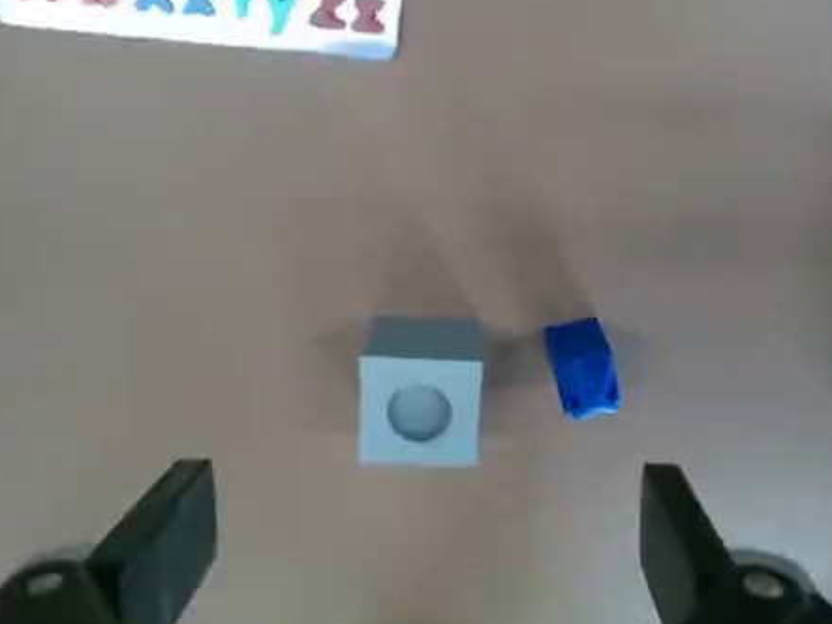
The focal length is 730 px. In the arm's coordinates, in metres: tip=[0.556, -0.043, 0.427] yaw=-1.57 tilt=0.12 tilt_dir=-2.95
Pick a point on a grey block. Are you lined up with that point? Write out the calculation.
Grey block: pixel (419, 363)
Spot straight below the gripper: (457, 171)
Offset right in the picture ≈ -0.028 m
Offset up in the picture ≈ -0.131 m
Picture right, in the arm's axes = (cos(yaw), sin(yaw)) = (cos(-1.57), sin(-1.57)) = (0.001, -1.000)
Picture up, in the arm's axes = (-sin(yaw), cos(yaw)) = (1.000, 0.001)
Move = offset right × picture right + offset up × picture up = -0.028 × (0.001, -1.000) + (-0.131) × (1.000, 0.001) = (-0.131, 0.028) m
Goal = tip + move = (0.556, -0.043) + (-0.131, 0.028) = (0.425, -0.015) m
Length of the move = √((-0.131)² + 0.028²) = 0.134 m
Lined up (within 0.02 m)? 0.134 ≥ 0.02, so no
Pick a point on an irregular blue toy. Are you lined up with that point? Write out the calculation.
Irregular blue toy: pixel (577, 348)
Spot straight below the gripper: (457, 171)
Offset right in the picture ≈ 0.093 m
Offset up in the picture ≈ -0.135 m
Picture right, in the arm's axes = (cos(yaw), sin(yaw)) = (cos(-1.57), sin(-1.57)) = (0.001, -1.000)
Picture up, in the arm's axes = (-sin(yaw), cos(yaw)) = (1.000, 0.001)
Move = offset right × picture right + offset up × picture up = 0.093 × (0.001, -1.000) + (-0.135) × (1.000, 0.001) = (-0.135, -0.093) m
Goal = tip + move = (0.556, -0.043) + (-0.135, -0.093) = (0.421, -0.136) m
Length of the move = √((-0.135)² + (-0.093)²) = 0.164 m
Lined up (within 0.02 m)? 0.164 ≥ 0.02, so no
